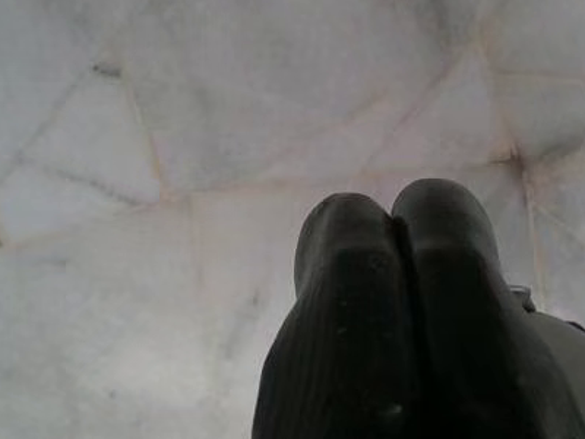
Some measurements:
range to pixel (546, 188): 62 cm
Distance (pixel (546, 188), pixel (212, 53)): 39 cm
pixel (142, 133) depth estimate: 68 cm
pixel (212, 53) depth from viewpoint: 66 cm
estimated depth of pixel (65, 275): 70 cm
pixel (582, 265) camera distance: 61 cm
